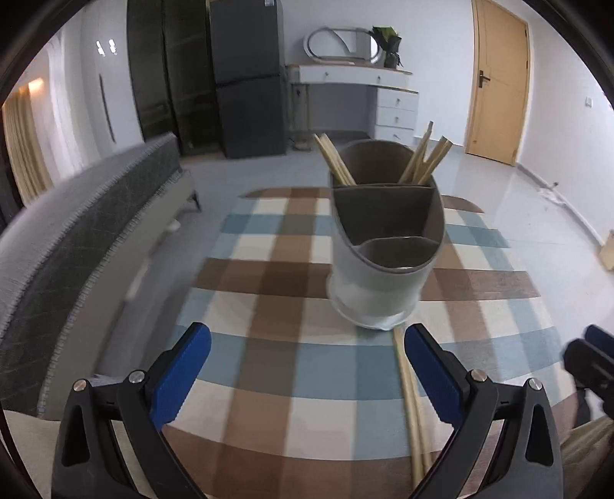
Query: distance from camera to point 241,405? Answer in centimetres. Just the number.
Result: 19.8
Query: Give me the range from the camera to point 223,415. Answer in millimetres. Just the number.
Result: 189
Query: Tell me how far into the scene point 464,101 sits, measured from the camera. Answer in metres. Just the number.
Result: 1.578
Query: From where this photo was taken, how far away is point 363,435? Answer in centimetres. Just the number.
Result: 17.3
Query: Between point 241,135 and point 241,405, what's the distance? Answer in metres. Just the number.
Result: 1.772
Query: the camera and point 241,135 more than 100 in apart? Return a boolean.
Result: false
